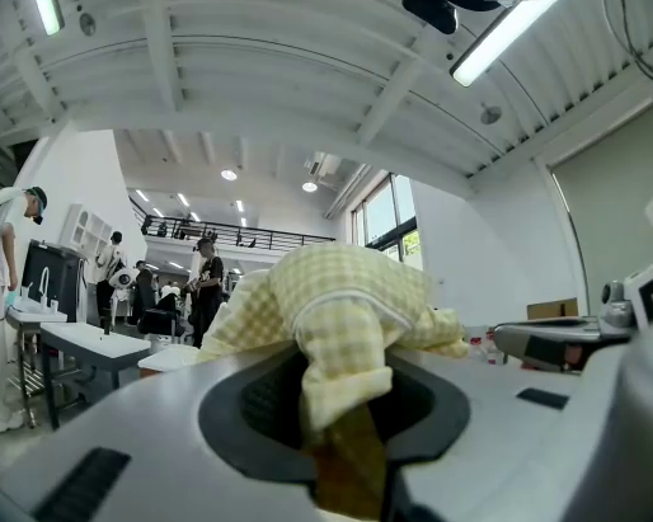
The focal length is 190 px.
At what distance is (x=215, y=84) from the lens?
1.12 metres

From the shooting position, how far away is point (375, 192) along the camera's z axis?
5609 mm

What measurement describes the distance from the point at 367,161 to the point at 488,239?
1.93 metres

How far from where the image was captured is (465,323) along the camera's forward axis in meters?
2.38

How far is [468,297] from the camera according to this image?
238.4 centimetres

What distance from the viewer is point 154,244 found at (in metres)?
5.25

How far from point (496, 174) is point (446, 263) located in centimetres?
152.6

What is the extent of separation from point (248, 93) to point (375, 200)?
493.4cm

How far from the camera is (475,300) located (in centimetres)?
226.1

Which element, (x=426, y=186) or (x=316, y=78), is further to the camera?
(x=426, y=186)

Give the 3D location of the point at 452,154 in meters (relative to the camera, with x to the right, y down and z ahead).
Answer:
(1.550, -1.287, 1.872)

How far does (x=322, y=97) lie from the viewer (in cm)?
134.3

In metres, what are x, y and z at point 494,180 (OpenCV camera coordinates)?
(2.261, -1.037, 1.927)

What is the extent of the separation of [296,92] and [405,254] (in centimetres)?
382.8

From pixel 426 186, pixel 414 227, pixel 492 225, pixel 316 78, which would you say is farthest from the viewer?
pixel 414 227

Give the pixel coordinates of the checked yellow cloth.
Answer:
(337, 314)

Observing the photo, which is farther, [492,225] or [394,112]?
[492,225]

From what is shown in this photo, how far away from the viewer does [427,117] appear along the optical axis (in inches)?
56.79
